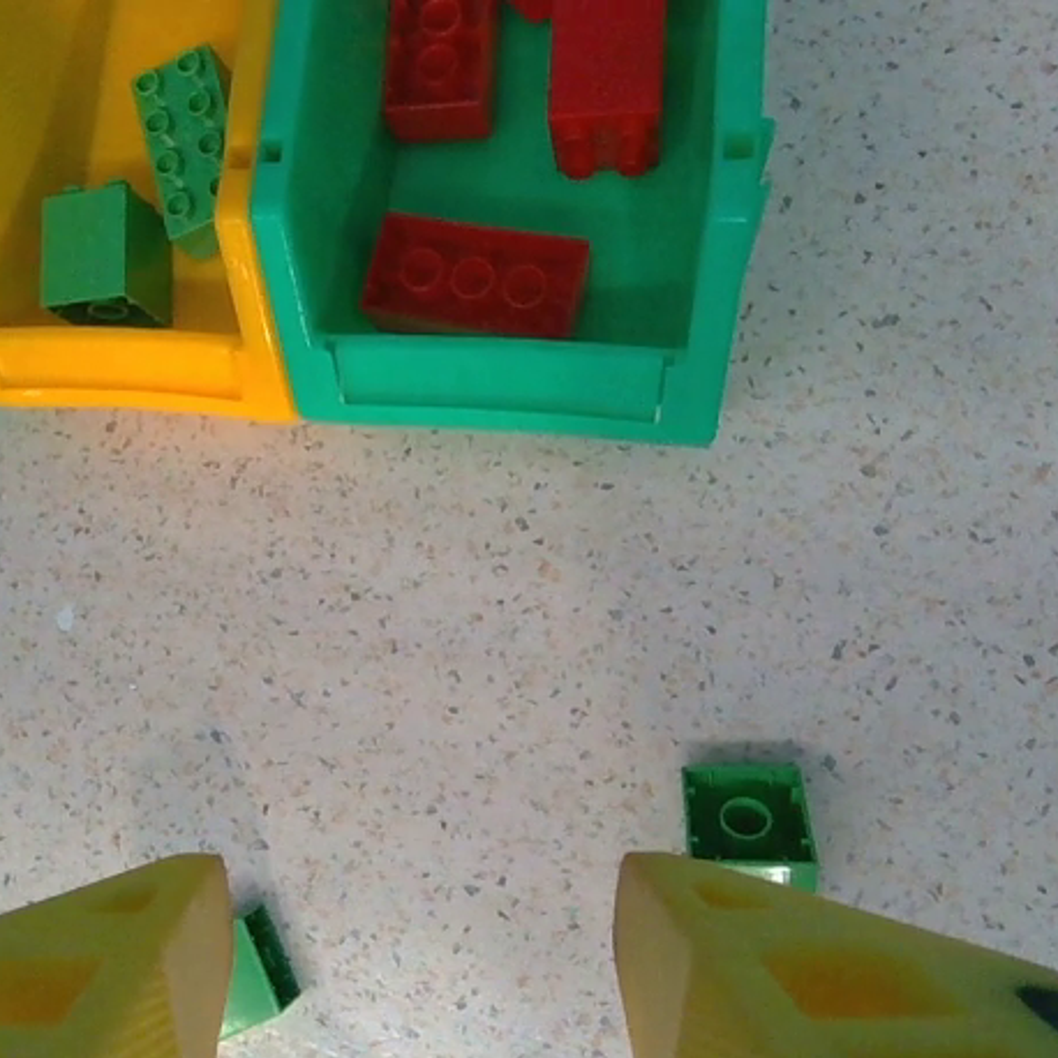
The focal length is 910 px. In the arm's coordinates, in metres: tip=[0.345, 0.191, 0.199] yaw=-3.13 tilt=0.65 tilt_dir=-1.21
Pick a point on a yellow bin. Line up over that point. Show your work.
Yellow bin: at (17, 109)
Where the gripper would land: (577, 766)
Gap right in the picture ≈ -0.172 m
Gap up in the picture ≈ 0.215 m
Picture right, in the arm's axes = (cos(yaw), sin(yaw)) = (cos(-3.13), sin(-3.13)) = (-1.000, -0.012)
Picture up, in the arm's axes = (-sin(yaw), cos(yaw)) = (0.012, -1.000)
Move = gap right · picture right + gap up · picture up = -0.172 · (-1.000, -0.012) + 0.215 · (0.012, -1.000) = (0.175, -0.213) m
Target = tip + move = (0.345, 0.191) + (0.175, -0.213) = (0.520, -0.022) m
Distance to move = √(0.175² + (-0.213)²) = 0.276 m
Lined up to begin with (within 0.02 m)? 0.276 ≥ 0.02, so no
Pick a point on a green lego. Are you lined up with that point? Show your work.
Green lego: at (744, 807)
Where the gripper would land: (577, 766)
Gap right in the picture ≈ 0.046 m
Gap up in the picture ≈ -0.010 m
Picture right, in the arm's axes = (cos(yaw), sin(yaw)) = (cos(-3.13), sin(-3.13)) = (-1.000, -0.012)
Picture up, in the arm's axes = (-sin(yaw), cos(yaw)) = (0.012, -1.000)
Move = gap right · picture right + gap up · picture up = 0.046 · (-1.000, -0.012) + (-0.010) · (0.012, -1.000) = (-0.046, 0.009) m
Target = tip + move = (0.345, 0.191) + (-0.046, 0.009) = (0.299, 0.200) m
Distance to move = √((-0.046)² + 0.009²) = 0.047 m
Lined up (within 0.02 m)? 0.047 ≥ 0.02, so no
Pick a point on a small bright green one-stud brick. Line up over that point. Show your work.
Small bright green one-stud brick: at (105, 243)
Where the gripper would land: (577, 766)
Gap right in the picture ≈ -0.141 m
Gap up in the picture ≈ 0.167 m
Picture right, in the arm's axes = (cos(yaw), sin(yaw)) = (cos(-3.13), sin(-3.13)) = (-1.000, -0.012)
Picture up, in the arm's axes = (-sin(yaw), cos(yaw)) = (0.012, -1.000)
Move = gap right · picture right + gap up · picture up = -0.141 · (-1.000, -0.012) + 0.167 · (0.012, -1.000) = (0.143, -0.165) m
Target = tip + move = (0.345, 0.191) + (0.143, -0.165) = (0.488, 0.026) m
Distance to move = √(0.143² + (-0.165)²) = 0.218 m
Lined up to begin with (within 0.02 m)? 0.218 ≥ 0.02, so no
